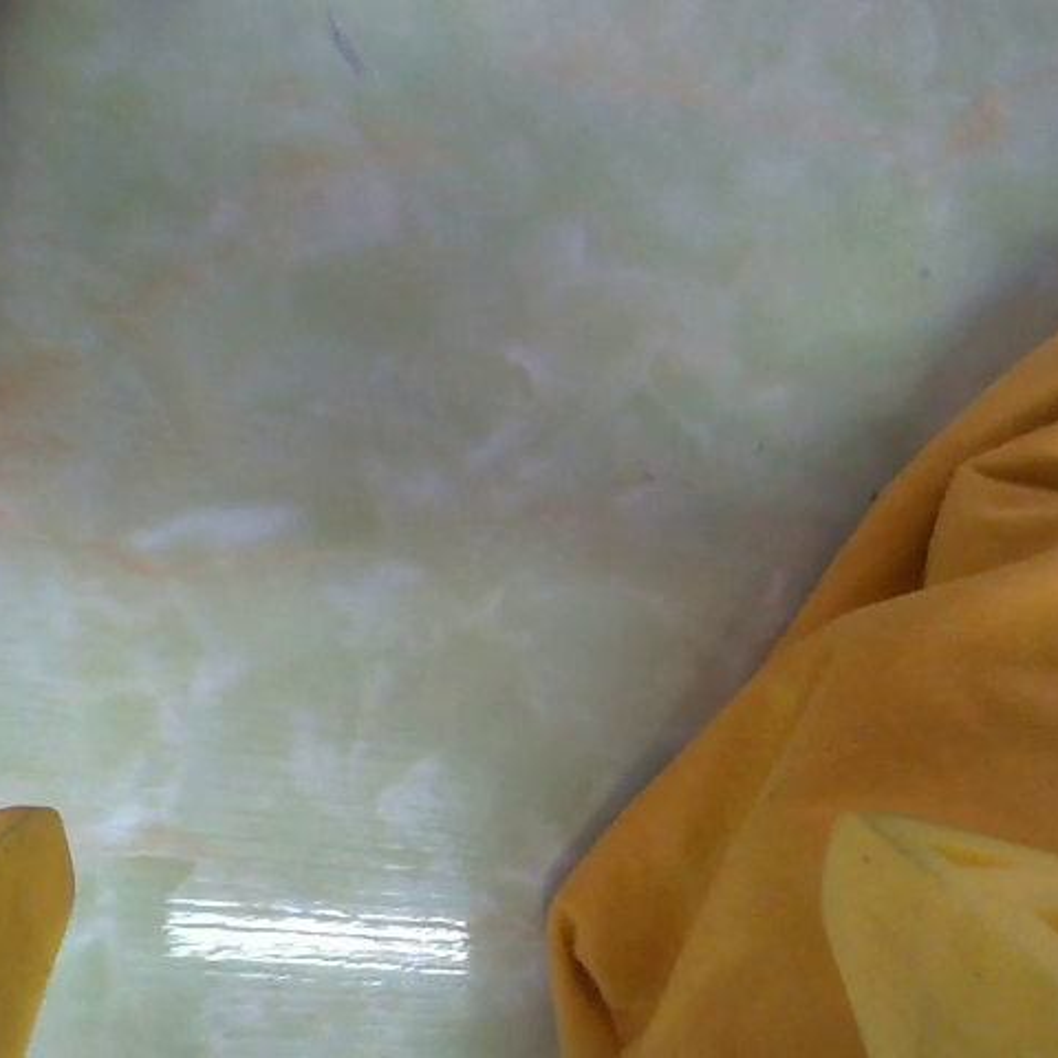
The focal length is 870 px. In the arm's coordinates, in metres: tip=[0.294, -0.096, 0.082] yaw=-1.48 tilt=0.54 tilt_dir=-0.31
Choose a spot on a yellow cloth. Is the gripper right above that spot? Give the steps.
Yellow cloth: at (920, 662)
Spot straight below the gripper: (366, 683)
Gap right in the image ≈ 0.086 m
Gap up in the image ≈ 0.008 m
Image right, in the arm's axes = (cos(yaw), sin(yaw)) = (cos(-1.48), sin(-1.48)) = (0.091, -0.996)
Image up, in the arm's axes = (-sin(yaw), cos(yaw)) = (0.996, 0.091)
Move = gap right * image right + gap up * image up = 0.086 * (0.091, -0.996) + 0.008 * (0.996, 0.091) = (0.016, -0.085) m
Goal = tip + move = (0.294, -0.096) + (0.016, -0.085) = (0.310, -0.181) m
Length of the move = sqrt(0.016^2 + (-0.085)^2) = 0.086 m
Lined up (within 0.02 m)? 0.086 >= 0.02, so no
